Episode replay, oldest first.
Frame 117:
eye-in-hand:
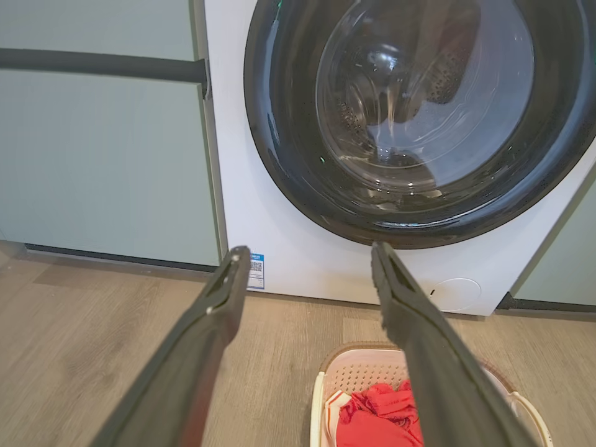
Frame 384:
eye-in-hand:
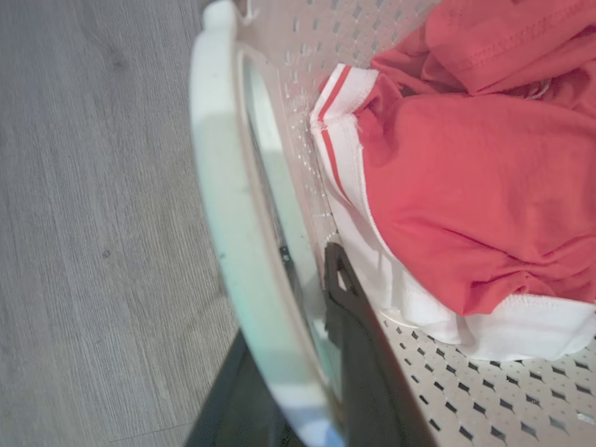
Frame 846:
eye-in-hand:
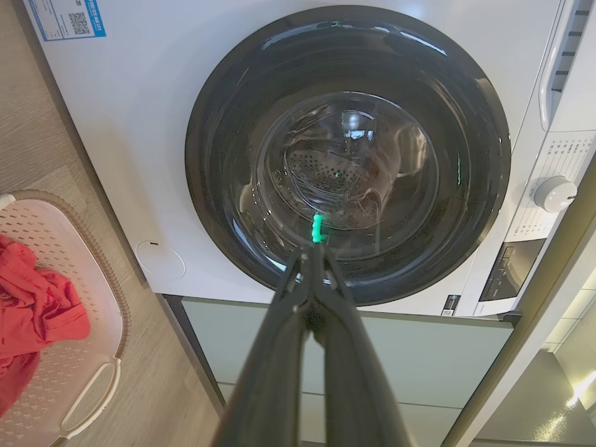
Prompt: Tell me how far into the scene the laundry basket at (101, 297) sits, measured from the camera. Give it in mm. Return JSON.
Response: {"answer_mm": 477}

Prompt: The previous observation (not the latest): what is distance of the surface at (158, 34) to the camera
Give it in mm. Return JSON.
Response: {"answer_mm": 410}

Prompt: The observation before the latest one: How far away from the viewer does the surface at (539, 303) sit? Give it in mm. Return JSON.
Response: {"answer_mm": 151}

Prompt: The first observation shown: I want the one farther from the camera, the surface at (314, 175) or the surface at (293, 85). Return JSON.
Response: {"answer": "surface at (314, 175)"}

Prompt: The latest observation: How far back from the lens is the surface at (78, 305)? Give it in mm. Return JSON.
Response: {"answer_mm": 470}

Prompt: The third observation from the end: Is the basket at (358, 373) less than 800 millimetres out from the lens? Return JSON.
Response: {"answer": true}

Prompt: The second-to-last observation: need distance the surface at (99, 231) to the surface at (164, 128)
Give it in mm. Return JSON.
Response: {"answer_mm": 157}

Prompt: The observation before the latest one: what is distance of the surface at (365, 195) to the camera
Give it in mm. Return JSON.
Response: {"answer_mm": 137}

